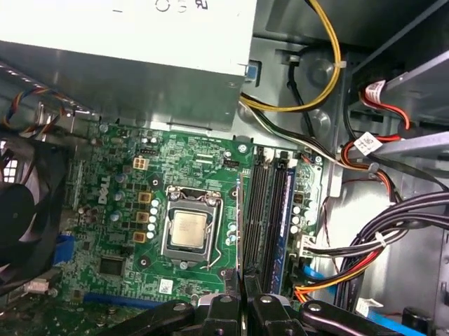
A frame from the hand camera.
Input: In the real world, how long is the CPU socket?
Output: 6.8 cm end to end.
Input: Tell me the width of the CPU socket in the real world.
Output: About 4.7 cm, judging by the image.
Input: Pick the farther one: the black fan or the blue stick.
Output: That would be the blue stick.
